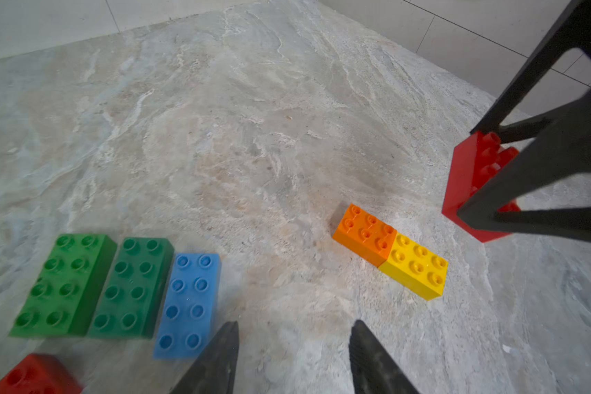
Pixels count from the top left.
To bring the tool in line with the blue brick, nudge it left.
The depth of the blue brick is 15.3 centimeters.
